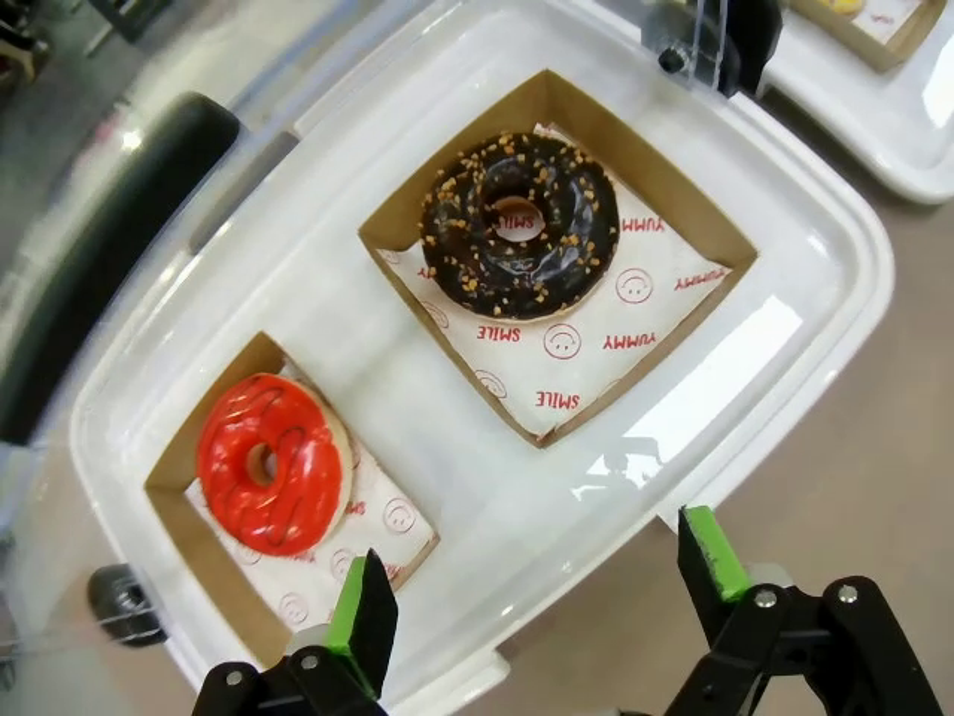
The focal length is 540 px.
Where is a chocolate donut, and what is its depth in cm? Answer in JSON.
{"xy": [498, 276], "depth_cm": 23.4}
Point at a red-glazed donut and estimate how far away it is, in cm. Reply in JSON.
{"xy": [279, 515], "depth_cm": 24.5}
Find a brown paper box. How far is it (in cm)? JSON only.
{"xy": [547, 100], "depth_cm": 25.0}
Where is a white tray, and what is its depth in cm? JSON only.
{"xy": [525, 515], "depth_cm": 25.1}
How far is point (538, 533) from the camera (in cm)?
24.8
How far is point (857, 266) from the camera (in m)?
0.210
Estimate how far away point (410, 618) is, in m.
0.257
